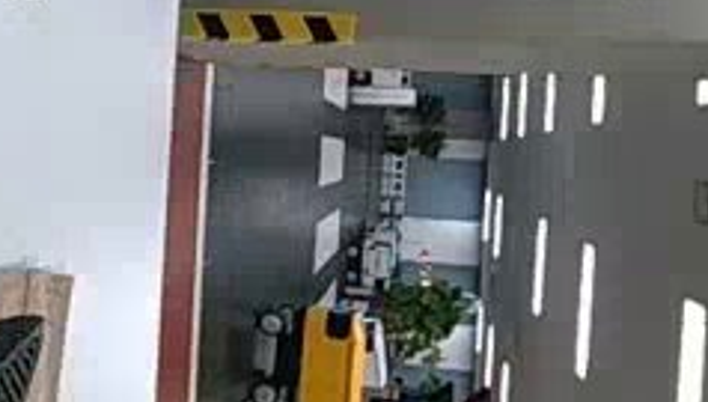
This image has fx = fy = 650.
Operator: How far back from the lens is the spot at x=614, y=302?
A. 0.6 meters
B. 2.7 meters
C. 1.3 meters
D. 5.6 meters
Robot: D. 5.6 meters
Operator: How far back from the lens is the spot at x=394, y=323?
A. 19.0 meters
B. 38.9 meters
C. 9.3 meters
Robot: C. 9.3 meters
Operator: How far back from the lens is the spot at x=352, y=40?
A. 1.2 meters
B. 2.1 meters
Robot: B. 2.1 meters
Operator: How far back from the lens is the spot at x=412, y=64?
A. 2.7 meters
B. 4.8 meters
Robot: A. 2.7 meters
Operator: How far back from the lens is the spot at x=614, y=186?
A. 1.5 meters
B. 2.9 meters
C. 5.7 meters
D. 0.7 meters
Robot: C. 5.7 meters
